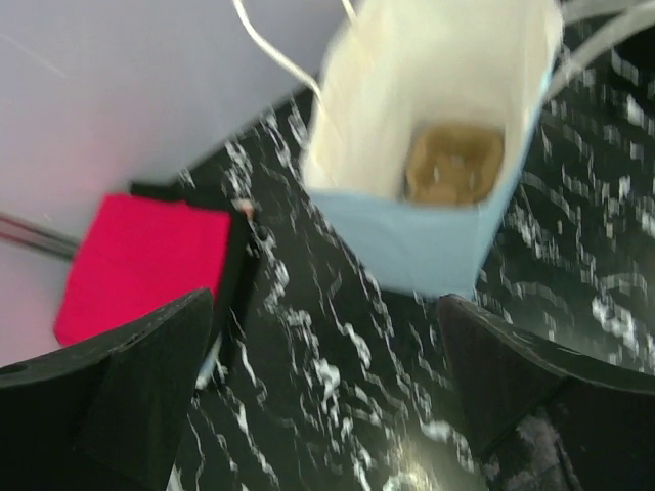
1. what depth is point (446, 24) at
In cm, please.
Depth: 35.4 centimeters.
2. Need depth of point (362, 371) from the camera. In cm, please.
Looks like 47.6 centimeters.
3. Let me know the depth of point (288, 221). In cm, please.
Approximately 57.5 centimeters.
